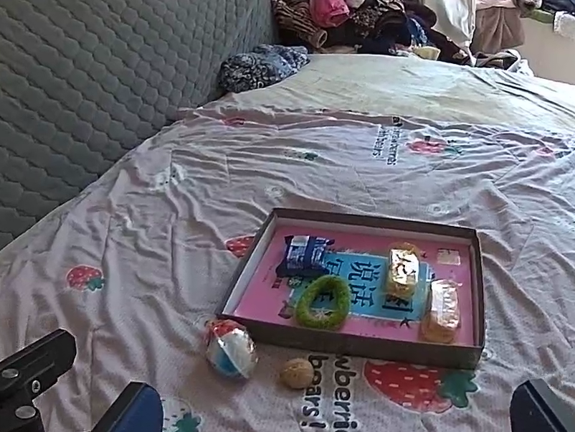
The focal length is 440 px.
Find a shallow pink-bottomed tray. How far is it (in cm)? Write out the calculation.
Location: (240, 291)
Opposite edges: (241, 270), (484, 302)
Apparent size = sqrt((484 - 241)**2 + (302 - 270)**2) = 245 px
Physical size ~ 31.5 cm
Depth = focal length * physical size / apparent size = 440 * 31.5 / 245 = 56.6 cm
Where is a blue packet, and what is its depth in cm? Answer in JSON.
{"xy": [305, 255], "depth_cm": 58.1}
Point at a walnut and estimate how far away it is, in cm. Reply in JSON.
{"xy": [297, 374], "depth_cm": 44.4}
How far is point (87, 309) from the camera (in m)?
0.51
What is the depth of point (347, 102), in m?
1.16
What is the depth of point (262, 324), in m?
0.48
